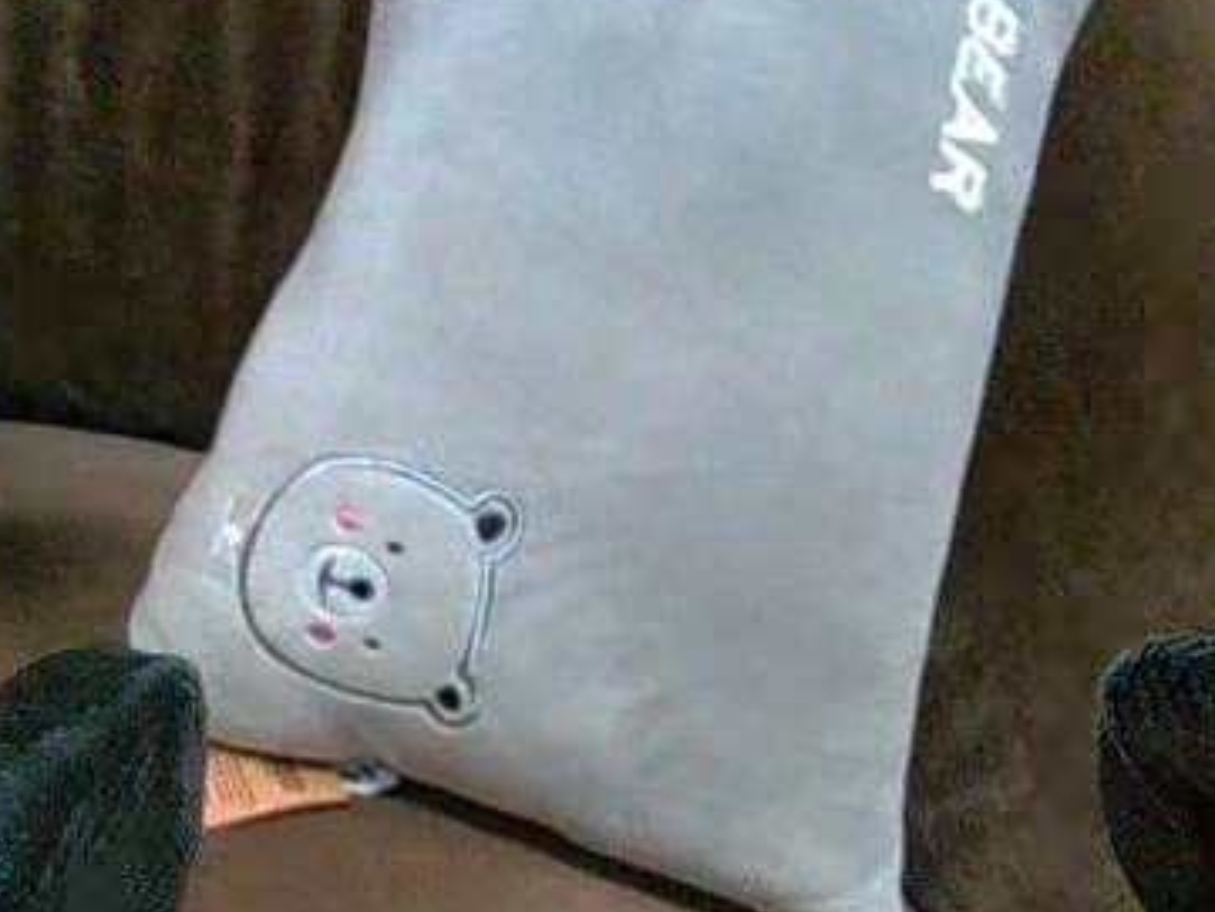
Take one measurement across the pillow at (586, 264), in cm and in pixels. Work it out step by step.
Actual size ≈ 21.4 cm
Edge pixels: (329, 201), (983, 362)
Size in the image = √((983 - 329)² + (362 - 201)²) = 674 px
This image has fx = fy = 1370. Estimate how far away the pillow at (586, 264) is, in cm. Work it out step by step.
Distance from the camera = focal length × actual size / size in the image = 1370 × 21.4 / 674 = 43.5 cm
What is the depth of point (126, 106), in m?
0.55
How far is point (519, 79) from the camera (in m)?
0.41
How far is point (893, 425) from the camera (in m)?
0.41
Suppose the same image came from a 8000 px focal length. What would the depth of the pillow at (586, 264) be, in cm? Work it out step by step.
Distance from the camera = focal length × actual size / size in the image = 8000 × 21.4 / 674 = 254.0 cm
